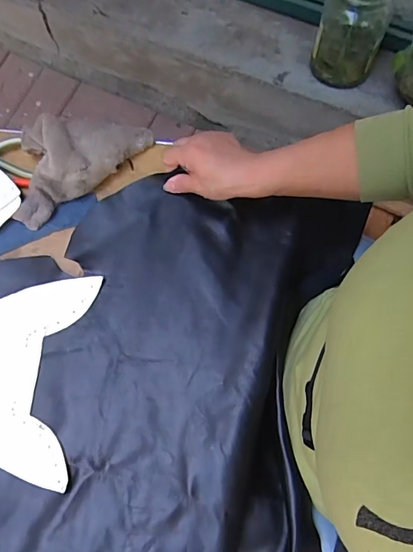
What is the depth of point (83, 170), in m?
0.497
